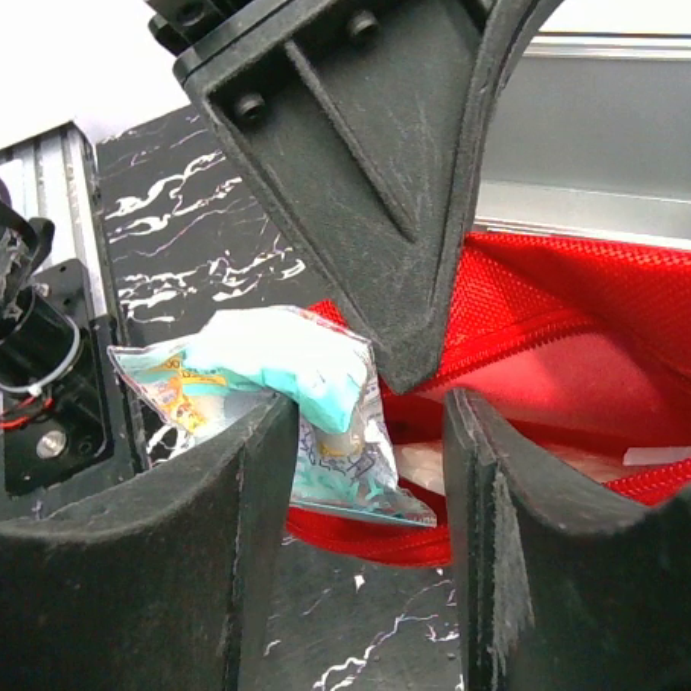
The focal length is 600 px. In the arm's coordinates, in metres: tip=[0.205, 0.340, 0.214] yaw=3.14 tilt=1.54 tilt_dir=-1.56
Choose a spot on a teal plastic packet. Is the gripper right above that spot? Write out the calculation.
Teal plastic packet: at (297, 394)
Where the gripper would land: (370, 398)
Offset right in the picture ≈ -0.012 m
Offset up in the picture ≈ -0.009 m
Picture right, in the arm's axes = (cos(yaw), sin(yaw)) = (cos(3.14), sin(3.14)) = (-1.000, 0.002)
Picture up, in the arm's axes = (-sin(yaw), cos(yaw)) = (-0.002, -1.000)
Move = offset right × picture right + offset up × picture up = -0.012 × (-1.000, 0.002) + (-0.009) × (-0.002, -1.000) = (0.012, 0.009) m
Goal = tip + move = (0.205, 0.340) + (0.012, 0.009) = (0.217, 0.349) m
Length of the move = √(0.012² + 0.009²) = 0.015 m
Lined up (within 0.02 m)? 0.015 < 0.02, so yes
